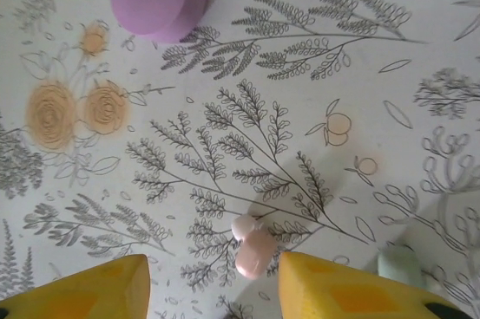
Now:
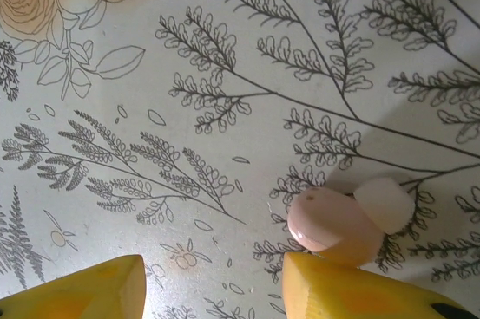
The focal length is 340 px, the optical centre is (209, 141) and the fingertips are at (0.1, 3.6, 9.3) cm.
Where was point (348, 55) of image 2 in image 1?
[214, 162]
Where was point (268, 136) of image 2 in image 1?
[183, 203]
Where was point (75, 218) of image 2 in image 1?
[72, 265]
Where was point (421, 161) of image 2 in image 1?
[250, 211]
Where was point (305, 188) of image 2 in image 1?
[203, 230]
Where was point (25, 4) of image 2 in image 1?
[52, 133]
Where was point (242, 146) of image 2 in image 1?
[171, 209]
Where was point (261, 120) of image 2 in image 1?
[179, 195]
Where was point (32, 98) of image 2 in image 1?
[50, 186]
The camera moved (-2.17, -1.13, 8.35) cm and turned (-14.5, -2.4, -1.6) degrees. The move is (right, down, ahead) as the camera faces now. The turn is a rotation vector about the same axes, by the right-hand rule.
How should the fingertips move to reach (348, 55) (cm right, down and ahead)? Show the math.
In image 1: (214, 162)
Lens distortion: small
Corrected for the turn = (214, 162) rotated by (14.5, 2.4, 1.6) degrees = (229, 75)
Disparity in x = 229 - 348 = -119 px
Pixels from centre = 229 - 209 = 20 px
Depth = (focal length * move right - pixels from centre * move ahead) / disparity = (340 * (-2.17) - 20 * 8.35) / (-119) = (-737.8 - 167) / (-119) = -904.8 / (-119) = 7.6 cm
Right of the camera = (x - centre x) * depth / focal length = (348 - 209) * 7.6 / 340 = 3.1 cm
Down from the camera = (y - centre y) * depth / focal length = (55 - 141) * 7.6 / 340 = -1.9 cm
Offset = (right, down, depth) - fingertips = (3.1, -1.9, 7.6) - (0.1, 3.6, 9.3) = (3.0, -5.5, -1.7) cm
Would closing now pinch that exact spot? no
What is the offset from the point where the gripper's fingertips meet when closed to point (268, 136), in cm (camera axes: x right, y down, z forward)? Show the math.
In image 1: (183, 203)
Lens distortion: small
Corrected for the turn = (183, 203) rotated by (14.5, 2.4, 1.6) degrees = (197, 116)
Disparity in x = 197 - 268 = -71 px
Pixels from centre = 197 - 209 = -12 px
Depth = (focal length * move right - pixels from centre * move ahead) / disparity = (340 * (-2.17) - (-12) * 8.35) / (-71) = (-737.8 - (-100.2)) / (-71) = -637.6 / (-71) = 9.0 cm
Right of the camera = (x - centre x) * depth / focal length = (268 - 209) * 9.0 / 340 = 1.6 cm
Down from the camera = (y - centre y) * depth / focal length = (136 - 141) * 9.0 / 340 = -0.1 cm
Offset = (right, down, depth) - fingertips = (1.6, -0.1, 9.0) - (0.1, 3.6, 9.3) = (1.5, -3.7, -0.3) cm
Would closing now pinch that exact spot? no
